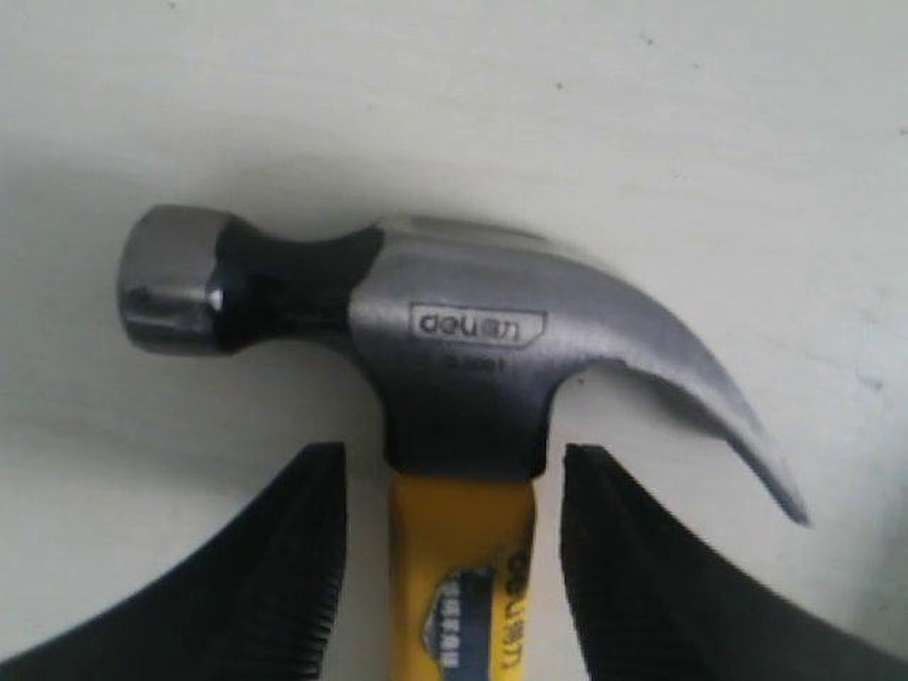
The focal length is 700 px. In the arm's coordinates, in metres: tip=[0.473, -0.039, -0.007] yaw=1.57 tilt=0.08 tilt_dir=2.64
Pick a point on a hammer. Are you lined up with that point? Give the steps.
Hammer: pixel (464, 319)
Going straight down, the gripper lands at: (461, 494)
Error right in the picture ≈ -0.001 m
Error up in the picture ≈ 0.034 m
Picture right, in the arm's axes = (cos(yaw), sin(yaw)) = (cos(1.57), sin(1.57)) = (0.001, 1.000)
Picture up, in the arm's axes = (-sin(yaw), cos(yaw)) = (-1.000, 0.001)
Move = error right × picture right + error up × picture up = -0.001 × (0.001, 1.000) + 0.034 × (-1.000, 0.001) = (-0.034, -0.001) m
Goal = tip + move = (0.473, -0.039) + (-0.034, -0.001) = (0.439, -0.040) m
Distance to move = √((-0.034)² + (-0.001)²) = 0.034 m
Lined up (within 0.02 m)? 0.034 ≥ 0.02, so no
